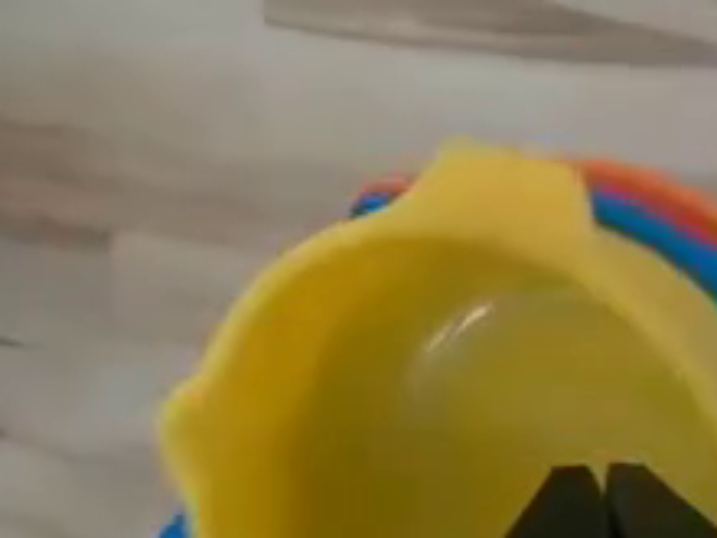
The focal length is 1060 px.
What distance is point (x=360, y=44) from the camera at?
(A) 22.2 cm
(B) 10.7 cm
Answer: A
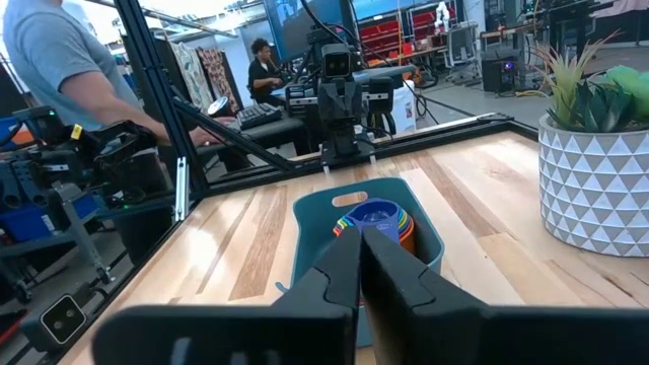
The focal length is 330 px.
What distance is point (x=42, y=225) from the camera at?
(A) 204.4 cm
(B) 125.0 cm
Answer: A
